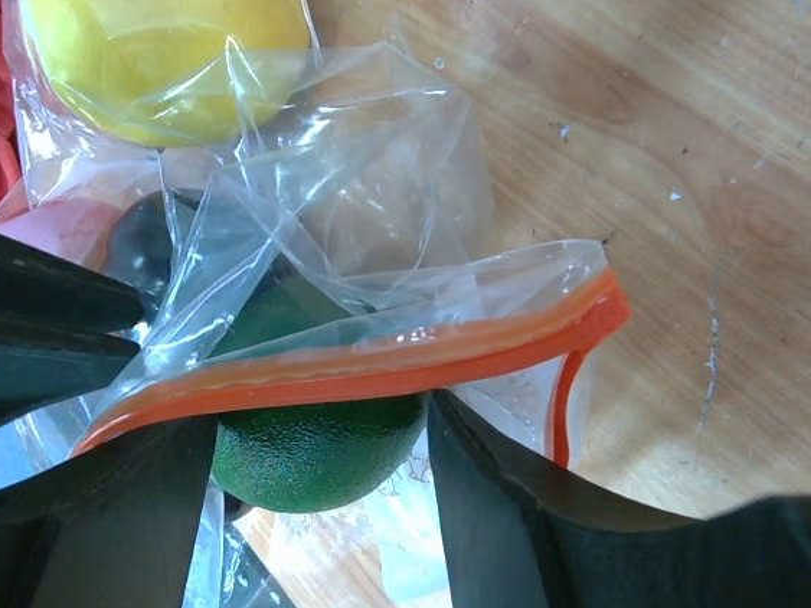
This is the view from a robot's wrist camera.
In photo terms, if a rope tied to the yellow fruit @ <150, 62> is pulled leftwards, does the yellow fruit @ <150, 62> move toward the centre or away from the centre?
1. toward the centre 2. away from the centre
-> 2
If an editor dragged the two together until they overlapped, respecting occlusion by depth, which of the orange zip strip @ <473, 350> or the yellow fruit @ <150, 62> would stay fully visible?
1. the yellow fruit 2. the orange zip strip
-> 2
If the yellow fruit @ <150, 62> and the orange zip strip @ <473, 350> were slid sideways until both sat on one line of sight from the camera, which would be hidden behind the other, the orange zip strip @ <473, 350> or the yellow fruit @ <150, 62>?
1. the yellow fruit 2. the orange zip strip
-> 1
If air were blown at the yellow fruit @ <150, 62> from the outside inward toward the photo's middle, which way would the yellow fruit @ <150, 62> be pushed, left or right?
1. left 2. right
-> 2
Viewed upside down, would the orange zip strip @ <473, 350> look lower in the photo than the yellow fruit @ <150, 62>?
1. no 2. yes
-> 1
